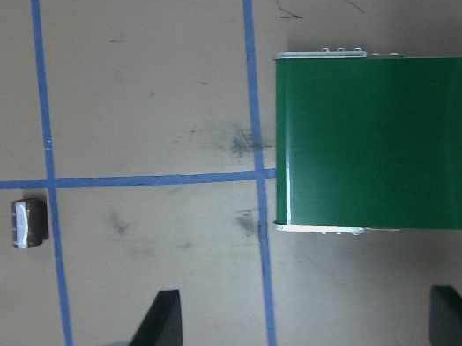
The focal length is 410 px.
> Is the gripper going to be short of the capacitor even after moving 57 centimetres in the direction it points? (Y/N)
N
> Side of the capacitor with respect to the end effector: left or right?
Left
